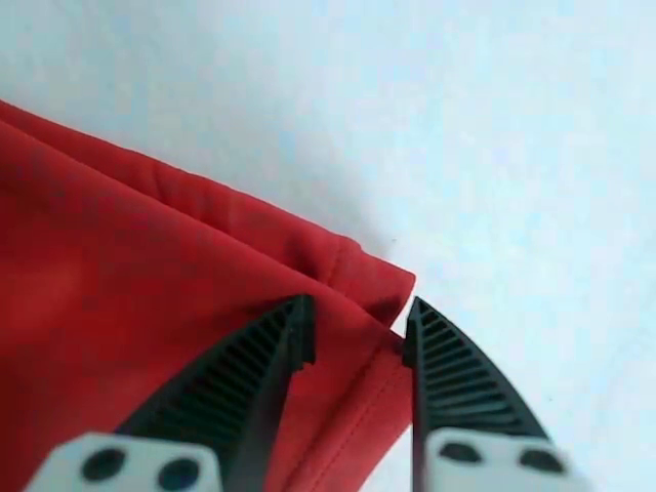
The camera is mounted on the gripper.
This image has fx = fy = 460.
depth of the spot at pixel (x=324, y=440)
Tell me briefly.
14.0cm.

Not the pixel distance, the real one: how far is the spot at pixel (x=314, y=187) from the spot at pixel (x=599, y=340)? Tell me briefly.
Looks like 11.2cm.

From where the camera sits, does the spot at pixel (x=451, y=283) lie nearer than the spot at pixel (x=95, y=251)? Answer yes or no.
No

